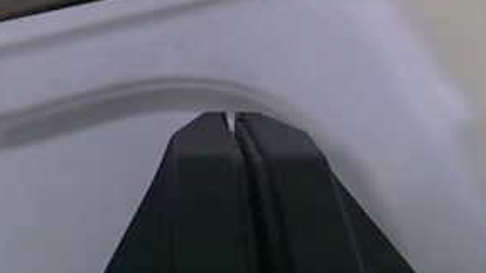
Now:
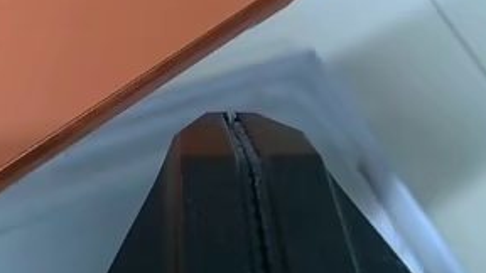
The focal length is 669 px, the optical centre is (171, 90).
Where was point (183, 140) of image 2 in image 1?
on the gripper
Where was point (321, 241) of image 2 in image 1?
on the gripper
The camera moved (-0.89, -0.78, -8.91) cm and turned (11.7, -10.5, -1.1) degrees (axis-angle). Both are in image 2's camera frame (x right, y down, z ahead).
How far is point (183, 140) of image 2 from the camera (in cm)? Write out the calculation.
Match in image 1: it moves with the camera, so can't triangulate
Estimated depth: about 8.2 cm
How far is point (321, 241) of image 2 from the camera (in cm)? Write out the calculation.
Match in image 1: it moves with the camera, so can't triangulate
Estimated depth: about 6.6 cm
